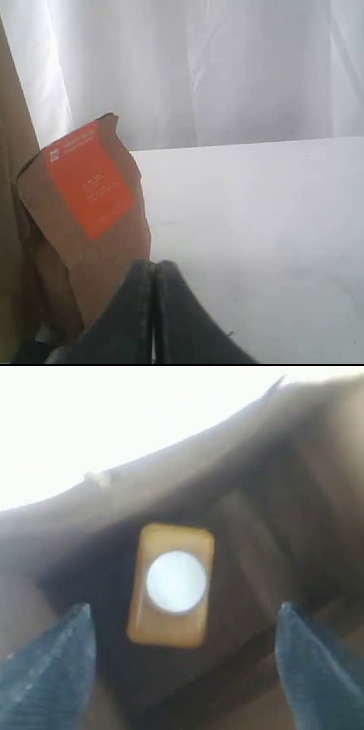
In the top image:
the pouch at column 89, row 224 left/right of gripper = Left
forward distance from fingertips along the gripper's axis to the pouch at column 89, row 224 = 0.20m
